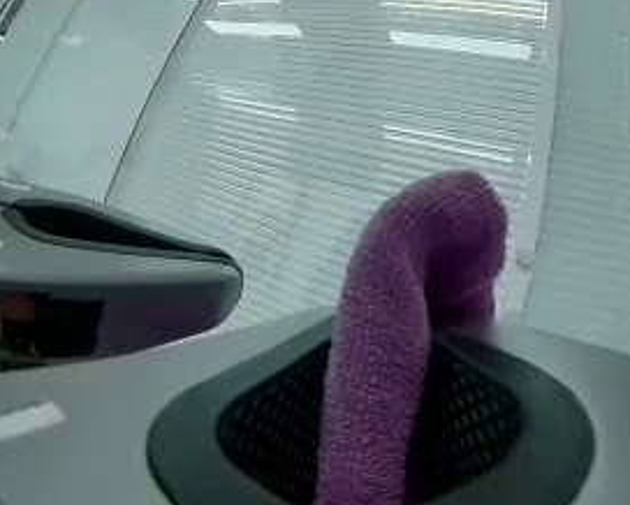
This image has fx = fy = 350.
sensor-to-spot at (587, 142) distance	518 mm
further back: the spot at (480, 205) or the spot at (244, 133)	the spot at (244, 133)
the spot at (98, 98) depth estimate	1132 mm
